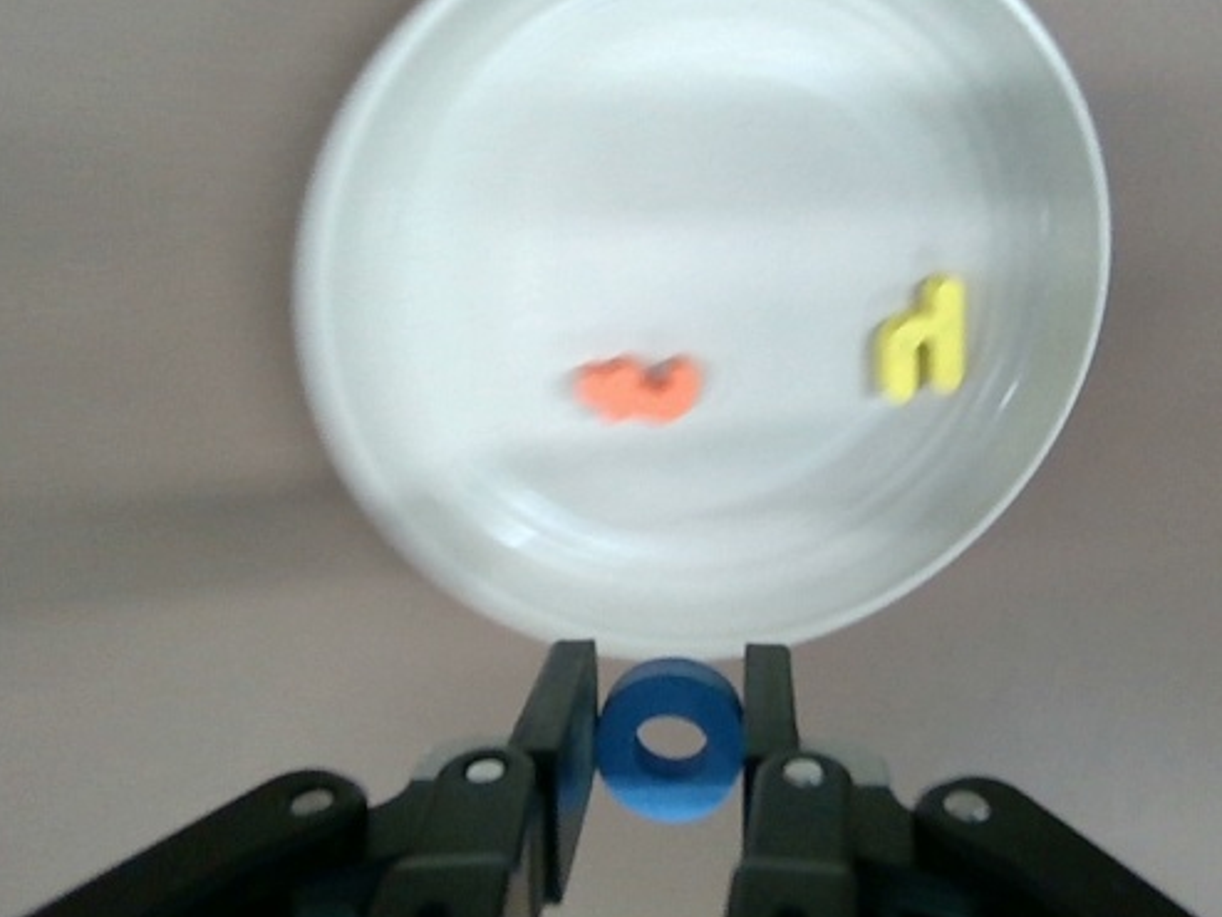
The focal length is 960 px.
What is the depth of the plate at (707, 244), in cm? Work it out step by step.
Real size ≈ 19.8 cm
Opposite edges: (298, 266), (1106, 266)
Apparent size = 1106 - 298 = 808 px
Depth = focal length * real size / apparent size = 960 * 19.8 / 808 = 23.5 cm
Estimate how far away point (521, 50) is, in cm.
21.6
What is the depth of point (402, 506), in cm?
23.6
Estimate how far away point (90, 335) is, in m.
0.23
